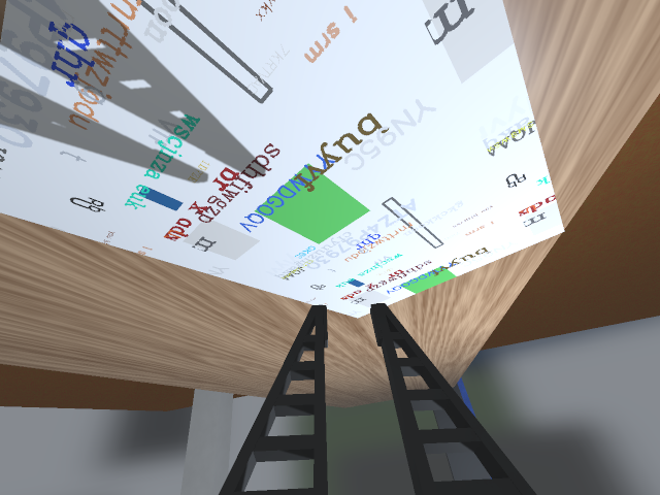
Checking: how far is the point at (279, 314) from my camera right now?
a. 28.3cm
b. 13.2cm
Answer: a
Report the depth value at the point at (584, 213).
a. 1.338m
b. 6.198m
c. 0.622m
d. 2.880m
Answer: a
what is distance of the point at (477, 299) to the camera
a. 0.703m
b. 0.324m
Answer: b
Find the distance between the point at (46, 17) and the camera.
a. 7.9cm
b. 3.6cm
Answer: a
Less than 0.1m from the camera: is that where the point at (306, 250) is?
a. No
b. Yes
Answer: a
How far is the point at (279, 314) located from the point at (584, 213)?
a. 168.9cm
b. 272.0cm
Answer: a
